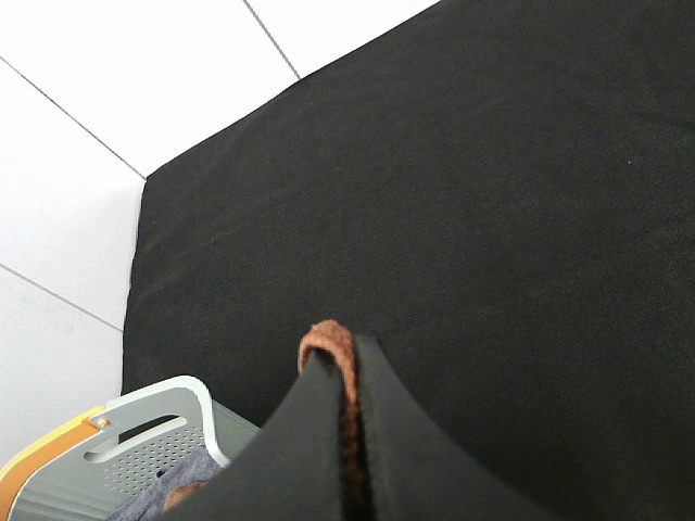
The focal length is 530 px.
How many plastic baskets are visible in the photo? There is one plastic basket.
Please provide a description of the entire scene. A dark gripper holds a fuzzy, reddish-brown item above a surface covered with black fabric. At the lower left is a pale grey plastic basket with an orange section on its rim, containing bluish-grey fabric and something brown. White panels with thin dark seams are visible beyond the black fabric.
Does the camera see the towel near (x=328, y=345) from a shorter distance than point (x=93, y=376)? Yes.
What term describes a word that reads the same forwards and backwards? A palindrome.
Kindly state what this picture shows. The picture shows a gripper holding a fuzzy reddish-brown item over a black cloth, with a perforated grey container of fabric items nearby.
